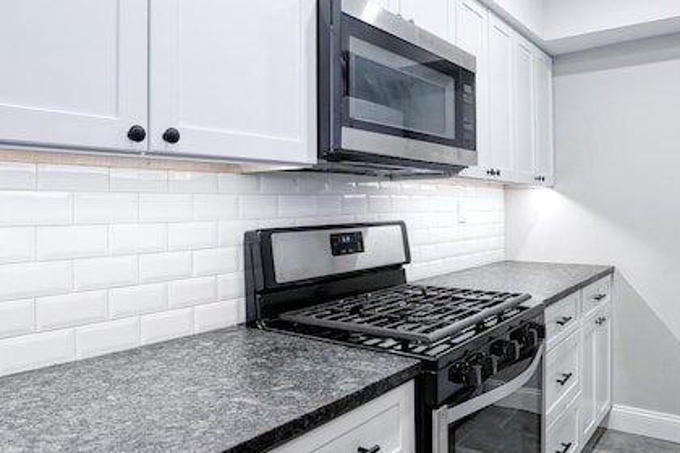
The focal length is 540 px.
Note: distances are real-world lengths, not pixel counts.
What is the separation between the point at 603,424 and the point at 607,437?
8cm

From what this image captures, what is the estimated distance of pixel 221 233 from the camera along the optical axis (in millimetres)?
1671

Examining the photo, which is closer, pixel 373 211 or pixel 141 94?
pixel 141 94

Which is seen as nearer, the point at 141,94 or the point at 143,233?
the point at 141,94

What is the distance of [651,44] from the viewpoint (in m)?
2.84

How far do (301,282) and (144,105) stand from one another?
83 cm

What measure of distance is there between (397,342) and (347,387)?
320 millimetres

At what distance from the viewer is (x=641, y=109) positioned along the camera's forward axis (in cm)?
288

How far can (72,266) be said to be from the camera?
136 cm

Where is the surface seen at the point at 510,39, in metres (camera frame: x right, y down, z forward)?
(0.89, -0.97, 2.68)

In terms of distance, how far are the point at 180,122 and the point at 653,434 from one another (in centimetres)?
301

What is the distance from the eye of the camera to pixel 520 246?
3.33 meters

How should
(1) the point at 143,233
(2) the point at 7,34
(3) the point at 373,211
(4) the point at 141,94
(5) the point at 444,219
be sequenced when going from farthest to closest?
(5) the point at 444,219
(3) the point at 373,211
(1) the point at 143,233
(4) the point at 141,94
(2) the point at 7,34

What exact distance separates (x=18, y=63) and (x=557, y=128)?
2.93m

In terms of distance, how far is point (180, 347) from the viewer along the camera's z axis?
1.46m

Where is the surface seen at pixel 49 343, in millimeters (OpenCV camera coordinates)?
(-655, 267, 1316)

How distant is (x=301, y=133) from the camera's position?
4.93 ft

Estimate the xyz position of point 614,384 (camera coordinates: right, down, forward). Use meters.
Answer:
(1.62, 0.93, 3.01)

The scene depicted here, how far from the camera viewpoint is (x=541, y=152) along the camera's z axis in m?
3.01

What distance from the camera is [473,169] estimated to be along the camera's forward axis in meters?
2.31

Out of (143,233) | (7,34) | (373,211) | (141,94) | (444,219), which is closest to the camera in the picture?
(7,34)

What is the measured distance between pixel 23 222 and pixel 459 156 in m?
1.37
